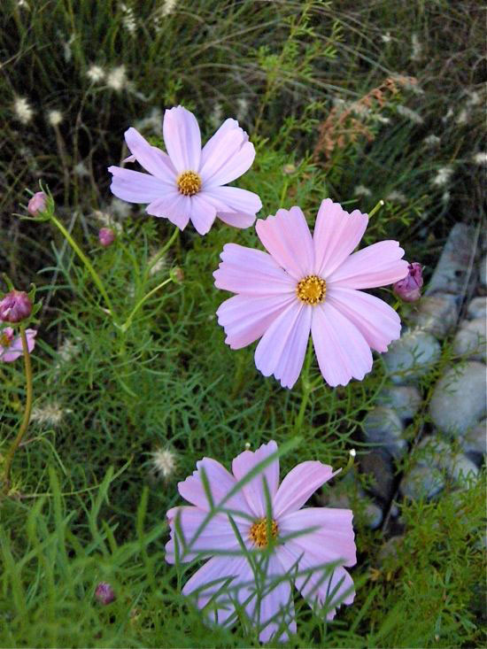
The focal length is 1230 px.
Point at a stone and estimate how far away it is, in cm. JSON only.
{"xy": [454, 261], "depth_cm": 78.6}
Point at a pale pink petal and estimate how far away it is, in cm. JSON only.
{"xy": [285, 344], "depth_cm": 45.8}
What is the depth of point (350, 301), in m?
0.465
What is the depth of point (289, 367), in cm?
45.6
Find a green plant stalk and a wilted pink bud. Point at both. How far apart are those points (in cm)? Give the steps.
Green plant stalk: pixel (86, 264), depth ≈ 48.6 cm
Wilted pink bud: pixel (410, 284), depth ≈ 47.9 cm
Difference in the image plane ≈ 12.7 cm
Depth difference = 48.6 − 47.9 = 0.7 cm
Total distance = √(difference in the image plane² + depth difference²) = √(12.7² + 0.7²) = 12.7 cm
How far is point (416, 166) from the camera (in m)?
0.816
